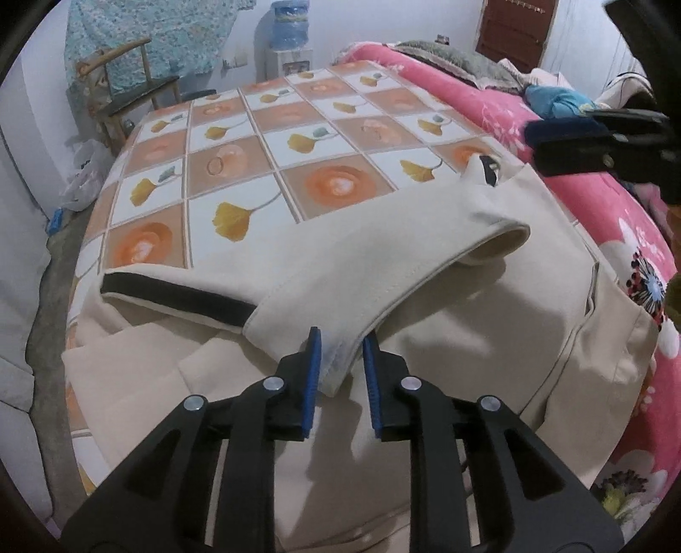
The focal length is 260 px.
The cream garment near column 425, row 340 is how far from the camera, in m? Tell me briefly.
0.151 meters from the camera.

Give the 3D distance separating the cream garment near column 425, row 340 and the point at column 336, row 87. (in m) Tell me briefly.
Approximately 0.466 meters.

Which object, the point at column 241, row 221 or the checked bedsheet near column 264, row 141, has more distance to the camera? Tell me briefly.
The checked bedsheet near column 264, row 141 lies farther out.

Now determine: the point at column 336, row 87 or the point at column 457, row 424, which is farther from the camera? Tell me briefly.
The point at column 336, row 87 is further.

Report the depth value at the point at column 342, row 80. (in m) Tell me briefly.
About 0.420 meters.

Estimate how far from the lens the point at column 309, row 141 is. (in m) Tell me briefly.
0.287 meters, roughly.

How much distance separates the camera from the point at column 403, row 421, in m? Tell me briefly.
That's 0.065 meters.

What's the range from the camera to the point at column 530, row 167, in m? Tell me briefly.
0.254 meters or so.

